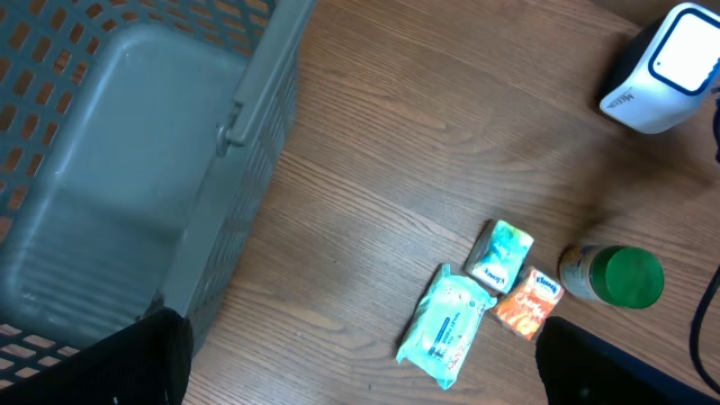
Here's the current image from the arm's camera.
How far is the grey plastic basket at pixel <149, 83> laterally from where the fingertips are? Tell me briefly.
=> Maybe 0.250 m to the left.
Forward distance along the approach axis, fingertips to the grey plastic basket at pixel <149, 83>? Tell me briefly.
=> 0.371 m more.
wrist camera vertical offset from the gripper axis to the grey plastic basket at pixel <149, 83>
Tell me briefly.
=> 0.012 m up.
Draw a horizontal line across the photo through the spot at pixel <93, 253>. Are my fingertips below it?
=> Yes.
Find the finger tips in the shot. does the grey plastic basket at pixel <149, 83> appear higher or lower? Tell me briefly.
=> The grey plastic basket at pixel <149, 83> is higher in the shot.
